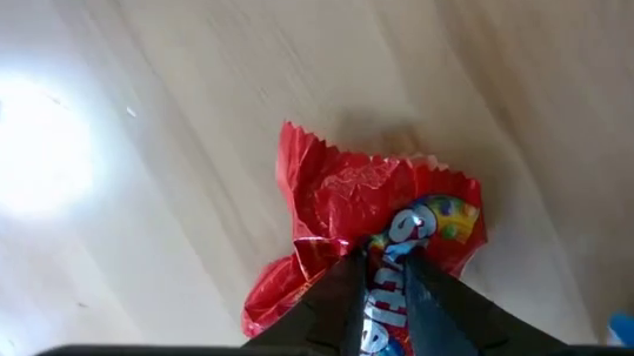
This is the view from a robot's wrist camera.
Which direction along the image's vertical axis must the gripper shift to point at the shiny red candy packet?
up
